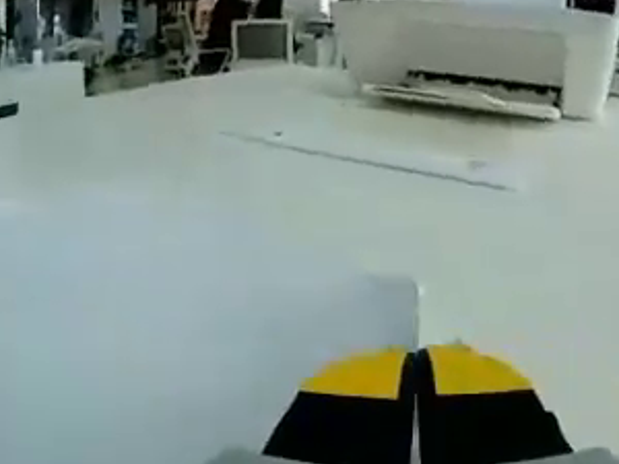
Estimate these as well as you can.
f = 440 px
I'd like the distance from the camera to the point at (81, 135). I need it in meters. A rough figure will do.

Approx. 0.47 m

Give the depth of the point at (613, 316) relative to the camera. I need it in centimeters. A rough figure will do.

Approx. 15 cm

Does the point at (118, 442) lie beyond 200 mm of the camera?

No

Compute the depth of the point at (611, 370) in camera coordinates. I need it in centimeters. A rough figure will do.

Approx. 12 cm

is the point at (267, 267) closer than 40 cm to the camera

Yes

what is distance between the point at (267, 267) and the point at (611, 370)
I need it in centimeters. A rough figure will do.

Approx. 16 cm

